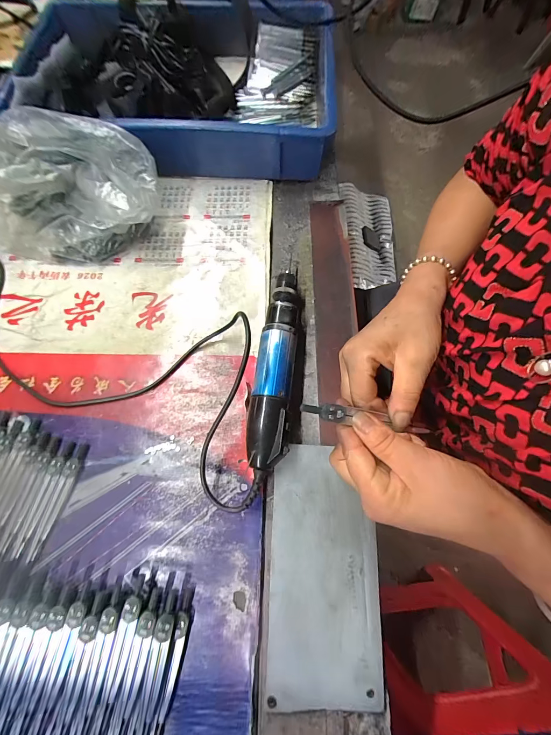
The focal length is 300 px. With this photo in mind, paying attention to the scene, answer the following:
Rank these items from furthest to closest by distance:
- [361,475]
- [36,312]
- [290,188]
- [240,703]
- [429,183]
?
[429,183] > [290,188] > [36,312] > [240,703] > [361,475]

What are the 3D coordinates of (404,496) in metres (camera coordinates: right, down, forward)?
(0.086, 0.086, 0.202)

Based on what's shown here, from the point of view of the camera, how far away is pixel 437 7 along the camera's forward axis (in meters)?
1.682

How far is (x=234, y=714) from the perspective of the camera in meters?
0.240

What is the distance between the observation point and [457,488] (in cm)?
19.0

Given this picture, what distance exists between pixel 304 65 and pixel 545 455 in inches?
24.12

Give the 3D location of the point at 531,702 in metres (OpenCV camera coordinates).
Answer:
(0.334, 0.438, 0.396)

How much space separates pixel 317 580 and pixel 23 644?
0.244 m

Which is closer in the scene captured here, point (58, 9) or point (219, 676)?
point (219, 676)

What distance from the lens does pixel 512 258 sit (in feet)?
0.677

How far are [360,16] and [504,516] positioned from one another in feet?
8.167

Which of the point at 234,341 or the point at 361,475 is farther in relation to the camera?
the point at 234,341

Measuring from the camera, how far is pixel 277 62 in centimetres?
46.5

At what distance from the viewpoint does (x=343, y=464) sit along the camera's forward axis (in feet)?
0.798

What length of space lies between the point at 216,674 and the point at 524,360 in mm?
338

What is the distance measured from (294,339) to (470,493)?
195 mm

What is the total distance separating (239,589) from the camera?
0.879 ft

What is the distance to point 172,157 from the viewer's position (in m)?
0.401

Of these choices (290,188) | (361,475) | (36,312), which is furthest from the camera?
(290,188)

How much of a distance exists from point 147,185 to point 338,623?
1.573 ft

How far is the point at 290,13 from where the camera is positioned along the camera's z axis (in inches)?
17.66

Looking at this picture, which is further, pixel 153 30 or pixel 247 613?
pixel 153 30

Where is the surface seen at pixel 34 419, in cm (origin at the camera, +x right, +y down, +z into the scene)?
(-25.4, 5.5, 32.0)
